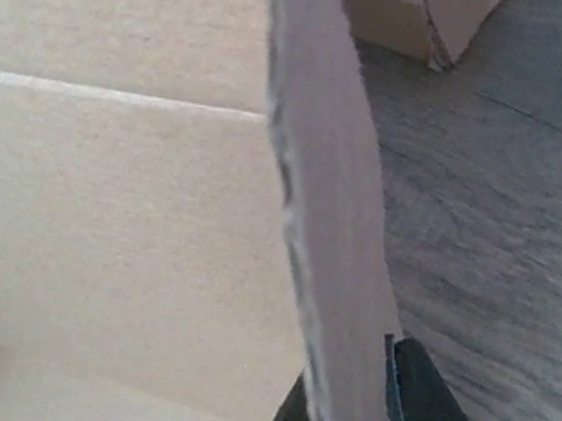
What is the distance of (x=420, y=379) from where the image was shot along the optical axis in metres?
0.080

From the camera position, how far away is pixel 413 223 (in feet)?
1.072

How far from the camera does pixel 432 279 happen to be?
317 millimetres

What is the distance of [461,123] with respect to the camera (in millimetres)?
331

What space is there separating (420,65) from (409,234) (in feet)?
0.293

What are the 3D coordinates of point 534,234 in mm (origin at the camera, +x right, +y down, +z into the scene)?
(113, 11, 304)

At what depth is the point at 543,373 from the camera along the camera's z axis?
0.288 metres

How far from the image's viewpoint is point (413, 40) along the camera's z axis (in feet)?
1.075

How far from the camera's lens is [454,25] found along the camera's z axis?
317 mm

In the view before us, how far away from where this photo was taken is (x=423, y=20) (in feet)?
0.988

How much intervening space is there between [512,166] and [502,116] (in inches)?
1.03

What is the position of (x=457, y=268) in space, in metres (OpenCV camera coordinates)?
(0.080, 0.026, 0.314)

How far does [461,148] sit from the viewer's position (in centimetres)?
32.8

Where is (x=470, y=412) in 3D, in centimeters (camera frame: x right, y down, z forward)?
(8.0, 8.5, 29.6)

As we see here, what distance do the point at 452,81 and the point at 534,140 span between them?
52 mm
